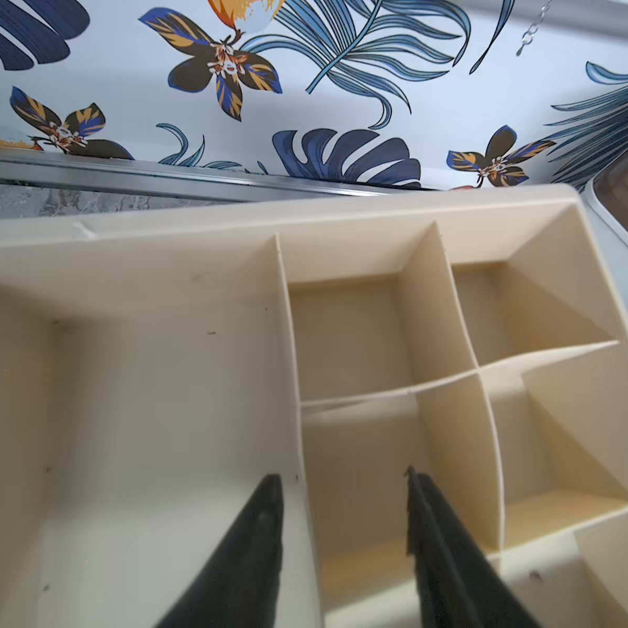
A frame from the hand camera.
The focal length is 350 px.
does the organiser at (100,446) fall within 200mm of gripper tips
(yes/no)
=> Yes
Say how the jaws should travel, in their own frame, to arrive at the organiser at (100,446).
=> 97mm left, 22mm down, 35mm forward
